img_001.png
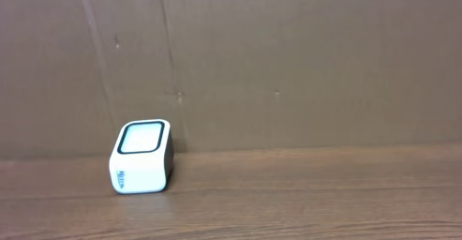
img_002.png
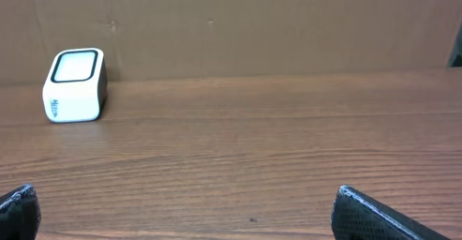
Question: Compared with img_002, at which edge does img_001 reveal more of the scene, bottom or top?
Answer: top

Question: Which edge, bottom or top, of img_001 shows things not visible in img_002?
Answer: top

